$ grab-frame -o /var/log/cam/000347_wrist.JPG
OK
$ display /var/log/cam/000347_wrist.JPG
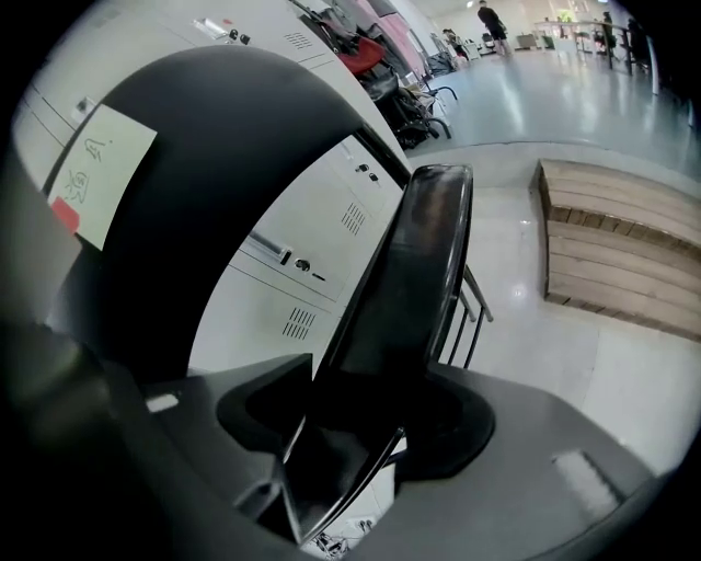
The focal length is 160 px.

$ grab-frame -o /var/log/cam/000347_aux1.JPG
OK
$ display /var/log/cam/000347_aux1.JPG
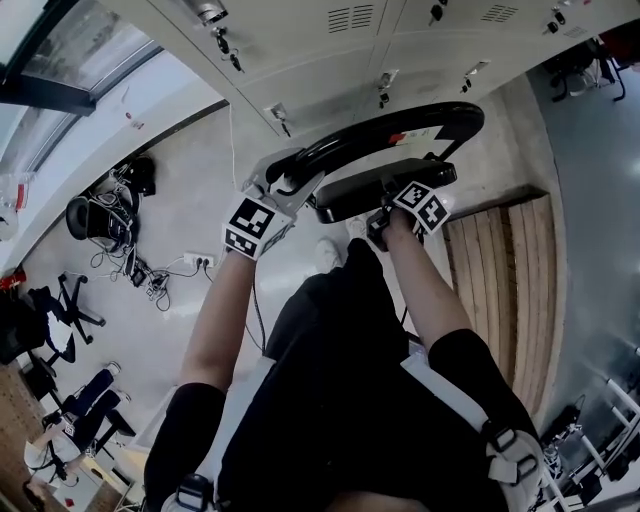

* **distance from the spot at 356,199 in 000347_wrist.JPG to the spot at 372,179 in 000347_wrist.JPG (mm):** 77
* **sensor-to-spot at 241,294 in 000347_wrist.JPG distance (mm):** 253
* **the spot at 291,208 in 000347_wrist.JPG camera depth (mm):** 293
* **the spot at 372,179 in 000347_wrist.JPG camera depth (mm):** 404
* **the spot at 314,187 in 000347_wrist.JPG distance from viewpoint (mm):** 318
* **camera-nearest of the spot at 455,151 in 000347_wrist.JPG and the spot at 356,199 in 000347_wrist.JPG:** spot at 356,199 in 000347_wrist.JPG
